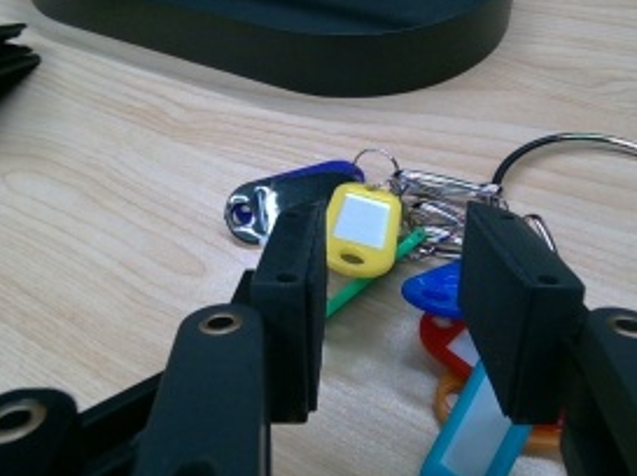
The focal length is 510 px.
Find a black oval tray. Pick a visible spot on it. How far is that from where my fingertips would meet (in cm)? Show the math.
Where the fingertips would meet: pixel (393, 255), depth ≈ 11.2 cm
Black oval tray: pixel (311, 1), depth ≈ 27.4 cm
Ahead = object depth - fingertip depth = 27.4 - 11.2 = 16.2 cm
Right of the fingertips ≈ -3.2 cm
Down from the fingertips ≈ -12.8 cm
Total distance = sqrt(ahead^2 + right^2 + down^2) = sqrt(16.2^2 + (-3.2)^2 + (-12.8)^2) = 20.9 cm
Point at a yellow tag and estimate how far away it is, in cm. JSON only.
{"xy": [362, 208], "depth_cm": 15.0}
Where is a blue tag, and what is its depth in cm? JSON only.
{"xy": [428, 290], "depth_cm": 12.8}
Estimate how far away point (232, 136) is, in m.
0.21
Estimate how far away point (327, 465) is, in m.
0.13
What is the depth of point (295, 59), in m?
0.21
